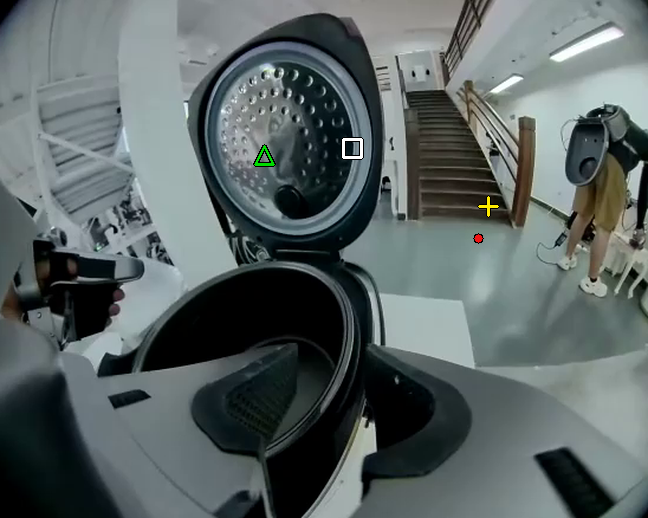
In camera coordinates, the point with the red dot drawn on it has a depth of 1.54 m.
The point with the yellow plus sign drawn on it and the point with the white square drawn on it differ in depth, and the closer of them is the point with the white square drawn on it.
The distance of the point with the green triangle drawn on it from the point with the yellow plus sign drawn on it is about 2.77 m.
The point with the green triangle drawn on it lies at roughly 0.20 m from the camera.
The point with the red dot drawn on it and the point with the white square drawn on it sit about 2.14 m from each other.
